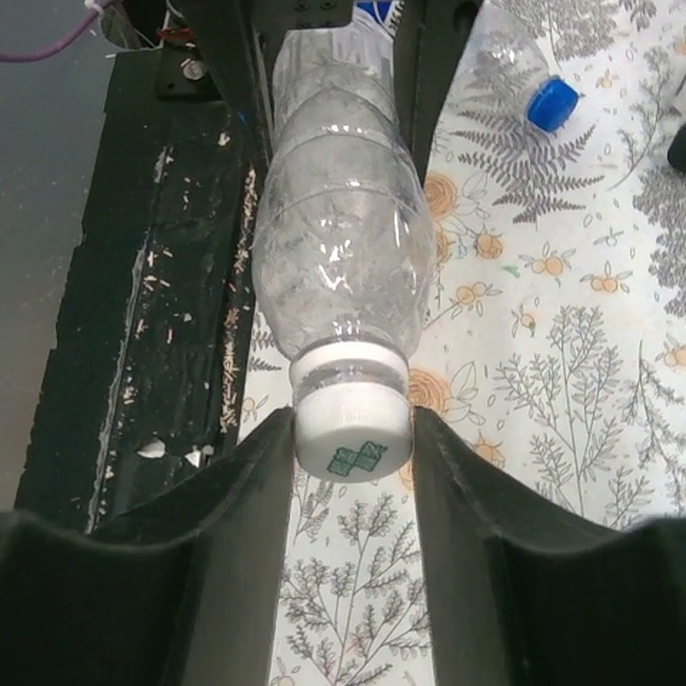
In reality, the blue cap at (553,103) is 2.7 cm wide.
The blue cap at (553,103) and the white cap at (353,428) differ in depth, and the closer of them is the white cap.
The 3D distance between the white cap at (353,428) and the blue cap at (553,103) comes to 31.1 cm.
